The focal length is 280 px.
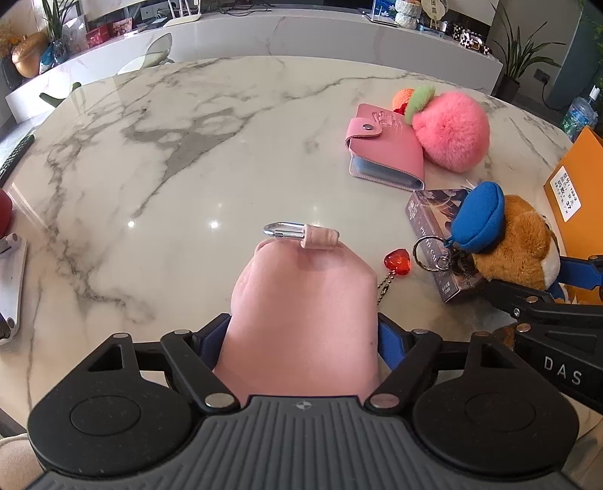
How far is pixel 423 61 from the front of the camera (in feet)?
3.665

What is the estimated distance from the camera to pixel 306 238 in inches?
5.28

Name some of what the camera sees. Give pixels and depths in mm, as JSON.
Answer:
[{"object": "pink pouch", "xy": [302, 320], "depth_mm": 122}, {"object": "printed card box", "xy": [435, 230], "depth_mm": 182}, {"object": "red heart charm", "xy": [397, 262], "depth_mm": 186}]

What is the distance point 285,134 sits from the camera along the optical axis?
0.867 ft

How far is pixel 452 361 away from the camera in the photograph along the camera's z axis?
0.085m

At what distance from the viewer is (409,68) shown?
1.169 meters

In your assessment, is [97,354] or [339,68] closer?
[97,354]

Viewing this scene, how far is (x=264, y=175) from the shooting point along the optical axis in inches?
9.13

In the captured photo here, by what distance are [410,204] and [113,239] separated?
241 mm

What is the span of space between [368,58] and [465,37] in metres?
0.627

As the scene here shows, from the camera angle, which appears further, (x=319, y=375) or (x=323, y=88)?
(x=323, y=88)

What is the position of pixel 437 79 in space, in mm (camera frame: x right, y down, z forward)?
(243, -311, 395)

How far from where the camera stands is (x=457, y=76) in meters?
1.154

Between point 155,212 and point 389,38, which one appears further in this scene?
point 389,38

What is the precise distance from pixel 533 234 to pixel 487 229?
28 millimetres

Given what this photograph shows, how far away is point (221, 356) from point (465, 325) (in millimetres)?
162

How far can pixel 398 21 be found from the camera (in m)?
1.026

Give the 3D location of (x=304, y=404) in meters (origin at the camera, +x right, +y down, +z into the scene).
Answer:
(0.000, 0.036, 0.060)
